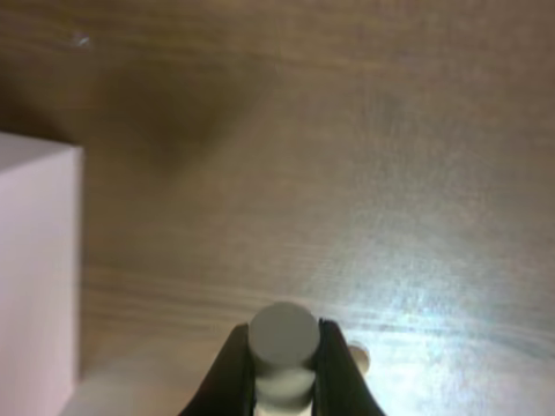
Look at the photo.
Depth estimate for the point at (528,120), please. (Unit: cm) 21.6 centimeters.
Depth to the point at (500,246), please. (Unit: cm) 24.1 centimeters.
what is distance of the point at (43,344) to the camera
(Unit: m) 0.220 meters.
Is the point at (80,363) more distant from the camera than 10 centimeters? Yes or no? Yes.
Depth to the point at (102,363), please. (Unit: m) 0.270 meters.
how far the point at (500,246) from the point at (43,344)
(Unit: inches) 11.4 inches.
